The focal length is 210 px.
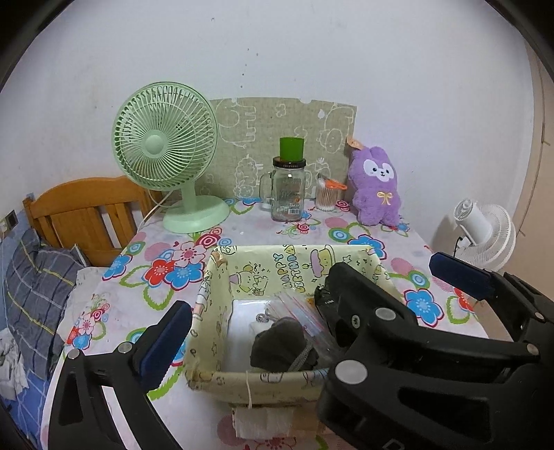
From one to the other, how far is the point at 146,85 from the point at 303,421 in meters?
0.498

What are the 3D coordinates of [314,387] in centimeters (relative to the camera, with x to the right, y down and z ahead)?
(2.6, 10.8, 13.0)

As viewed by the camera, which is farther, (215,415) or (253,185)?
(253,185)

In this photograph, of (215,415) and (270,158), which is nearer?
(215,415)

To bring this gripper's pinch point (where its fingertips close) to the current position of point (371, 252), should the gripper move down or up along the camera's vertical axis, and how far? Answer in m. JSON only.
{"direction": "up", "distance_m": 0.021}

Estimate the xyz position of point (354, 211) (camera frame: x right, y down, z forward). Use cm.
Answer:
(20.5, -8.2, 55.0)

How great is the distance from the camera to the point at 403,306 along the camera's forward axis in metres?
0.065

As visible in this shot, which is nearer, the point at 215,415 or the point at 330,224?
the point at 215,415

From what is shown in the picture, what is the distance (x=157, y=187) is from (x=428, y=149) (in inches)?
29.89

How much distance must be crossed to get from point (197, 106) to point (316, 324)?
363 mm

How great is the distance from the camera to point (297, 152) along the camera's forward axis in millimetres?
412

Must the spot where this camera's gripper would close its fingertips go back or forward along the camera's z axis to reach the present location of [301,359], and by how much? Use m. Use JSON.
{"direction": "forward", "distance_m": 0.031}

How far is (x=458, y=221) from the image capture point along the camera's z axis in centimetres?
51.9

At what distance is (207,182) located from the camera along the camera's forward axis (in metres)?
0.571

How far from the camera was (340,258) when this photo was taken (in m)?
0.254

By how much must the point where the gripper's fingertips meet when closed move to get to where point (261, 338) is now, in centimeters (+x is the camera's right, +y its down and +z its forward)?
(-1.5, 5.1, 4.3)

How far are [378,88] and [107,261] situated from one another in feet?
3.678

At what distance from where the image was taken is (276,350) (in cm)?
16.7

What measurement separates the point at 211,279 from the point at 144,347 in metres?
0.142

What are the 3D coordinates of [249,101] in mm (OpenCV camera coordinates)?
(-74, -355, 451)

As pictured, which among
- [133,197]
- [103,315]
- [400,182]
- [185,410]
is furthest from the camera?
[400,182]

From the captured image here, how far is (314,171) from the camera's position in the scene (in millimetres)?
568

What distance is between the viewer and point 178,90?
10.06 inches

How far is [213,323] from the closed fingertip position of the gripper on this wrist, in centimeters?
9.7

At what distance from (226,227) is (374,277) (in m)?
0.337

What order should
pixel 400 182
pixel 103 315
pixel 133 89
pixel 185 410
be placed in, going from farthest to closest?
1. pixel 400 182
2. pixel 133 89
3. pixel 103 315
4. pixel 185 410

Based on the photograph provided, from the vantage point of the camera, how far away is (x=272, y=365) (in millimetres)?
164
